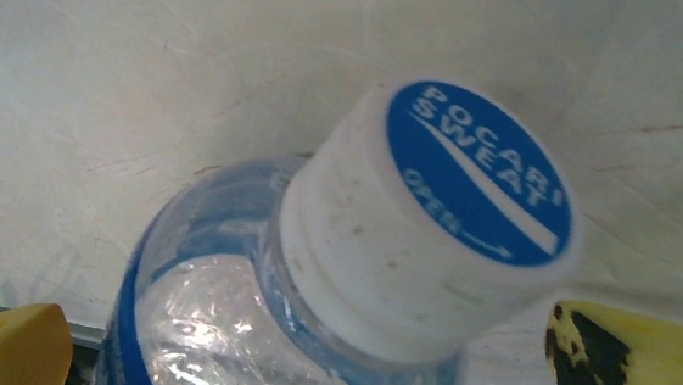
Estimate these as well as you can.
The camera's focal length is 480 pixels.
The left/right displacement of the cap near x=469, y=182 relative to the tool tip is 1.6 centimetres right.
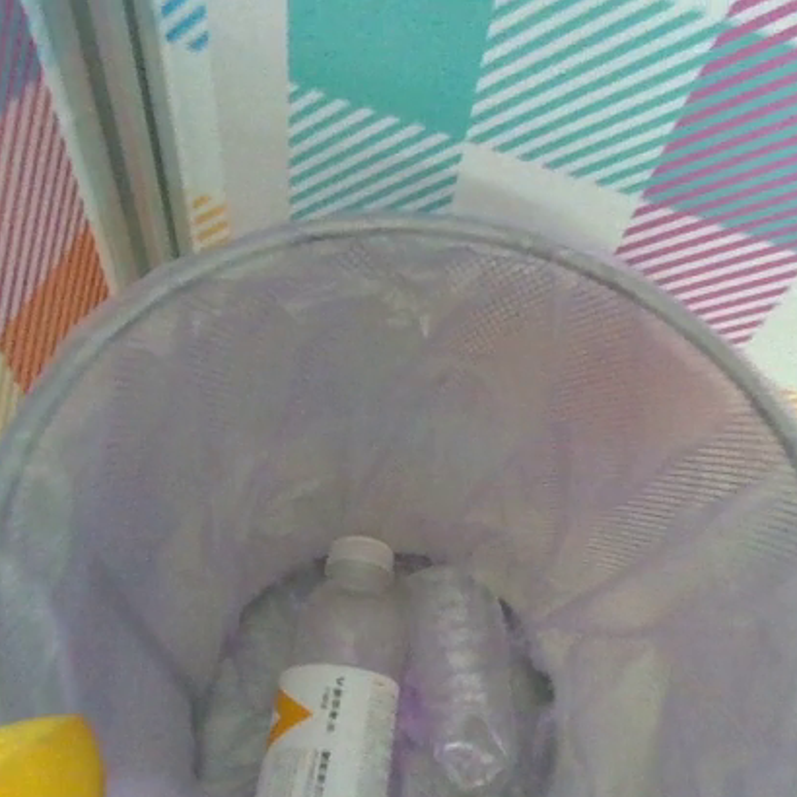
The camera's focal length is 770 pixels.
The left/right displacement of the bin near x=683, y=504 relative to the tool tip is 8.1 centimetres right.
